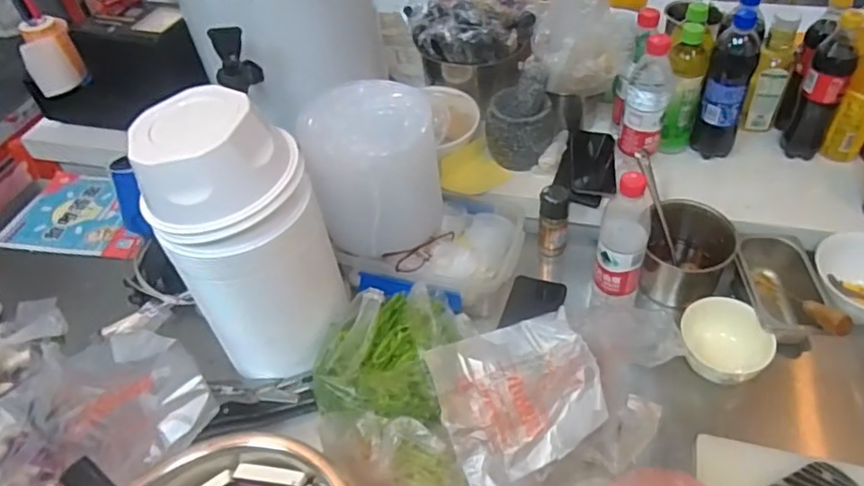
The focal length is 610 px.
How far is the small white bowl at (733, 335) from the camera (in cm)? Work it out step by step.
Endpoints: (681, 339), (776, 339)
Actual span: about 12.0 cm
Span in pixels = 776 - 681 = 95 px
Distance = focal length * actual span / span in pixels = 610 * 12.0 / 95 = 77.1 cm
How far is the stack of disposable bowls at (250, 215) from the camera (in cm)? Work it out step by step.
Endpoints: (175, 94), (312, 369)
Actual span: about 34.9 cm
Span in pixels = sqrt((312 - 175)^2 + (369 - 94)^2) = 307 px
Distance = focal length * actual span / span in pixels = 610 * 34.9 / 307 = 69.3 cm
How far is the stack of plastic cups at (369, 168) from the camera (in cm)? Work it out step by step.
Endpoints: (369, 79), (369, 257)
Actual span: about 24.0 cm
Span in pixels = 257 - 79 = 178 px
Distance = focal length * actual span / span in pixels = 610 * 24.0 / 178 = 82.2 cm
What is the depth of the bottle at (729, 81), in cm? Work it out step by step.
Endpoints: (749, 7), (705, 158)
Actual span: about 23.7 cm
Span in pixels = sqrt((749 - 705)^2 + (158 - 7)^2) = 157 px
Distance = focal length * actual span / span in pixels = 610 * 23.7 / 157 = 92.1 cm
